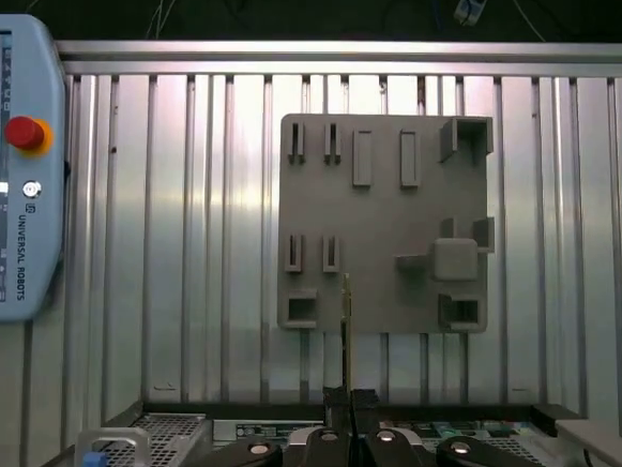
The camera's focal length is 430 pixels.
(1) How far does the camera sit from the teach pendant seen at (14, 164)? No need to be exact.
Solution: 41 cm
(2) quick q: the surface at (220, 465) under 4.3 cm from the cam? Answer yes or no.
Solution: No
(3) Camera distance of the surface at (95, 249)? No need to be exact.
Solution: 43 cm
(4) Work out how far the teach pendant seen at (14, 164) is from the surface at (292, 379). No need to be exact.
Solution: 34 cm
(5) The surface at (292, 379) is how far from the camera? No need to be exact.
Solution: 42 cm
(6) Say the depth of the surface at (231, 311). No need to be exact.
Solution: 42 cm
